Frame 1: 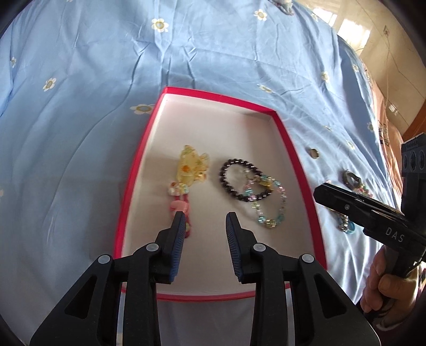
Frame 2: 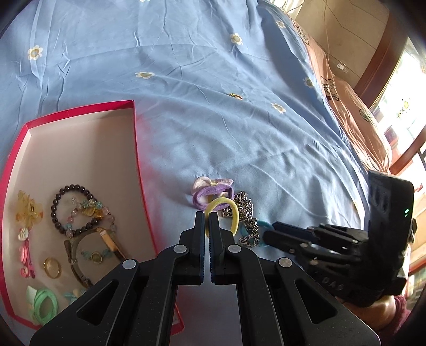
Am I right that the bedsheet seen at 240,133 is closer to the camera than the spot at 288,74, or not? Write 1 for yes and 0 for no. 1
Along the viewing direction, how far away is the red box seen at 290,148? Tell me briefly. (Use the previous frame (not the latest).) Around 23.3 cm.
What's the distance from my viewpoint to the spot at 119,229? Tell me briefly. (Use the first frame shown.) 11.5 cm from the camera.
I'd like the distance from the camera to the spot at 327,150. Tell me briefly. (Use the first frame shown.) About 29.2 cm.
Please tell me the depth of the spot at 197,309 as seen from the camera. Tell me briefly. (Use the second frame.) About 11.1 cm from the camera.
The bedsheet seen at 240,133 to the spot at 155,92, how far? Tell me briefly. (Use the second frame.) About 17.1 cm, straight-line.
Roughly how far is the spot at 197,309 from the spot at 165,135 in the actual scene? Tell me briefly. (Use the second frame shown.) Best guess: 21.4 cm.
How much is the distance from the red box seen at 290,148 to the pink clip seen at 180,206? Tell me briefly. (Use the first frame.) About 19.1 cm apart.
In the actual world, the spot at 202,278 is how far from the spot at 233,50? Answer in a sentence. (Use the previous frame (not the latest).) They're about 50.9 cm apart.
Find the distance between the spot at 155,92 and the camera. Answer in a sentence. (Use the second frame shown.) Its depth is about 26.6 cm.
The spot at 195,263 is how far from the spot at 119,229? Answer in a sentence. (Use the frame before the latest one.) That's roughly 7.4 cm.
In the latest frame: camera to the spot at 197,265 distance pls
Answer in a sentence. It's about 6.9 cm away.
